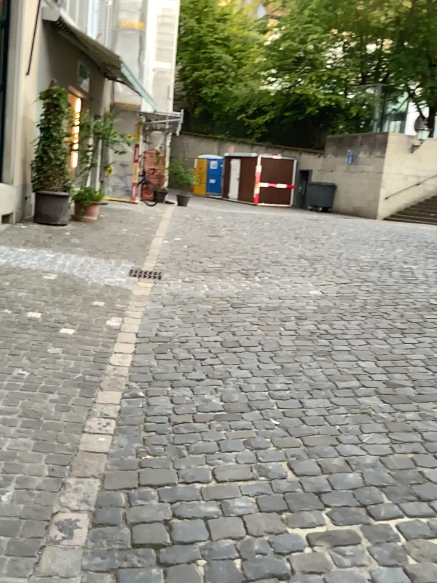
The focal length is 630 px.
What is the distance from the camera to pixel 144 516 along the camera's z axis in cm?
257

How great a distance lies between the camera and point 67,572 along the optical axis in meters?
2.22

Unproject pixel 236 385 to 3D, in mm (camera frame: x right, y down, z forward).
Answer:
(112, 595, 3968)

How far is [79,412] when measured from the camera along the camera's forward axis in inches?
135

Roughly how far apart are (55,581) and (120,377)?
1.86 metres

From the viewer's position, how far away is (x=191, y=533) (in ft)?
8.11

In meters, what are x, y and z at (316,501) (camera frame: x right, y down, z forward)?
(0.42, 0.90, 2.71)

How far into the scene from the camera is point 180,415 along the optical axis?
11.5 ft

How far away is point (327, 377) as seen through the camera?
165 inches

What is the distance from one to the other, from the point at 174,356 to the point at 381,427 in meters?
1.60

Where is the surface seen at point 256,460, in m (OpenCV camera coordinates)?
(0.19, 0.81, 3.05)

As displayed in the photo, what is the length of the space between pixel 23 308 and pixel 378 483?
3229mm

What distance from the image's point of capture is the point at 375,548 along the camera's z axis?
240cm

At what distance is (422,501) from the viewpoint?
273 cm

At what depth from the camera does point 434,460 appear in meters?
3.10
